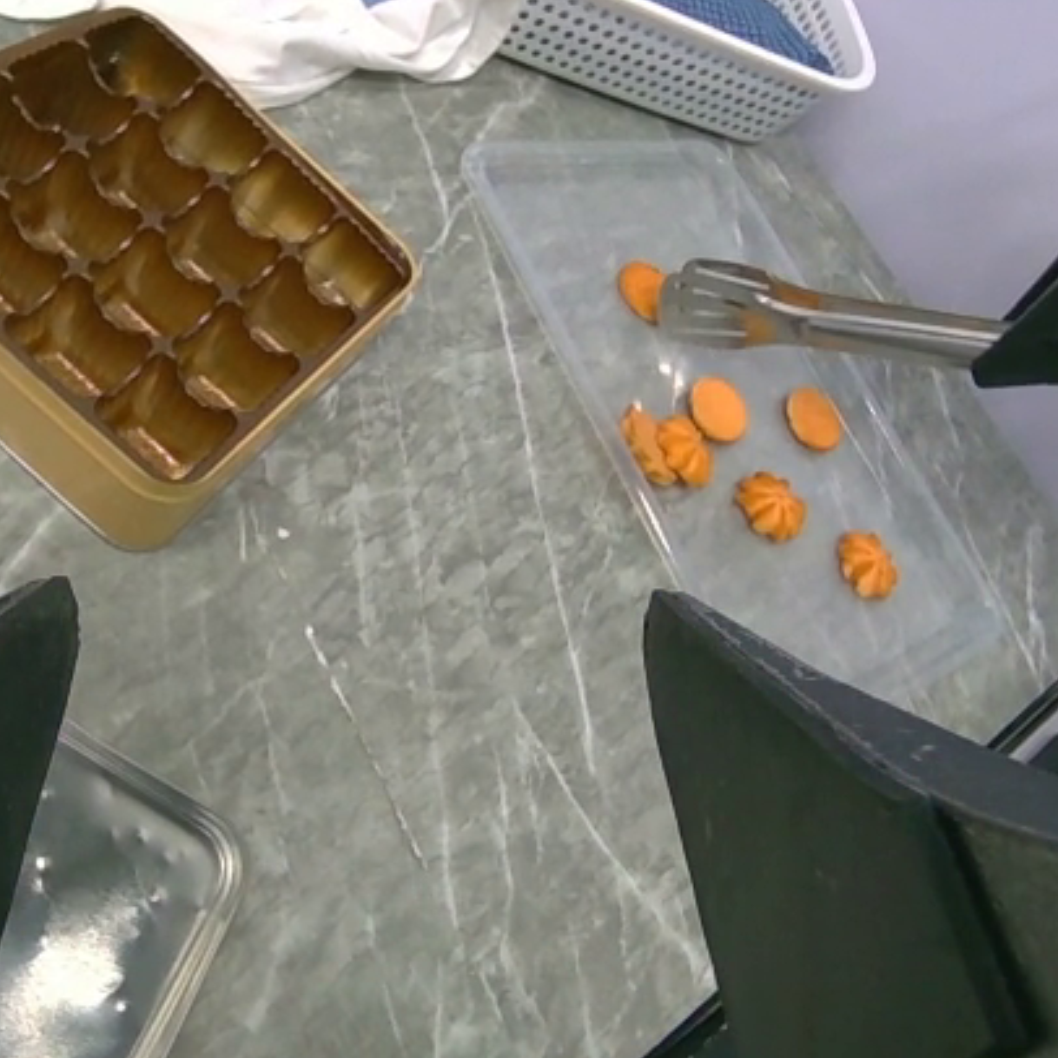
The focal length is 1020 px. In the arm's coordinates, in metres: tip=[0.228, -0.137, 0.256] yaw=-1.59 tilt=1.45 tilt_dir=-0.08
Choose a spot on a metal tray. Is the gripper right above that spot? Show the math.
Metal tray: at (126, 897)
Going straight down, the gripper lands at: (53, 884)
Error right in the picture ≈ 0.025 m
Error up in the picture ≈ -0.002 m
Picture right, in the arm's axes = (cos(yaw), sin(yaw)) = (cos(-1.59), sin(-1.59)) = (-0.019, -1.000)
Picture up, in the arm's axes = (-sin(yaw), cos(yaw)) = (1.000, -0.019)
Move = error right · picture right + error up · picture up = 0.025 · (-0.019, -1.000) + (-0.002) · (1.000, -0.019) = (-0.002, -0.025) m
Goal = tip + move = (0.228, -0.137) + (-0.002, -0.025) = (0.226, -0.162) m
Length of the move = √((-0.002)² + (-0.025)²) = 0.025 m
Lined up (within 0.02 m)? 0.025 ≥ 0.02, so no
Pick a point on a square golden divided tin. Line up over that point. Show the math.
Square golden divided tin: at (69, 222)
Going straight down, the gripper lands at: (53, 884)
Error right in the picture ≈ -0.048 m
Error up in the picture ≈ 0.242 m
Picture right, in the arm's axes = (cos(yaw), sin(yaw)) = (cos(-1.59), sin(-1.59)) = (-0.019, -1.000)
Picture up, in the arm's axes = (-sin(yaw), cos(yaw)) = (1.000, -0.019)
Move = error right · picture right + error up · picture up = -0.048 · (-0.019, -1.000) + 0.242 · (1.000, -0.019) = (0.243, 0.043) m
Goal = tip + move = (0.228, -0.137) + (0.243, 0.043) = (0.471, -0.094) m
Length of the move = √(0.243² + 0.043²) = 0.247 m
Lined up to begin with (within 0.02 m)? 0.247 ≥ 0.02, so no
